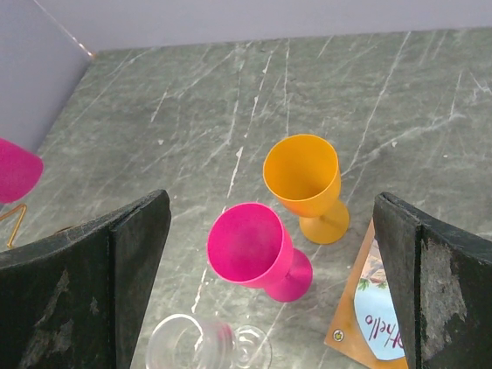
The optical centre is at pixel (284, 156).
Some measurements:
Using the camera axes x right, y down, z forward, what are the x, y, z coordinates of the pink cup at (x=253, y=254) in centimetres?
(-3.7, 11.9, 41.7)

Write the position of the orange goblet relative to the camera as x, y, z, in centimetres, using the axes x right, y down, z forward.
(2.2, 1.3, 43.0)

